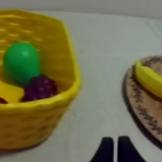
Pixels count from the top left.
Operator: How far back from the lens is the green pear at x=22, y=62 (inches)?
Robot: 14.4 inches
Operator: Of the surface at x=110, y=0 and the surface at x=17, y=22, which lies nearer to the camera?
Robot: the surface at x=17, y=22
Operator: How far back from the lens is the surface at x=45, y=49 (inches)?
Robot: 15.8 inches
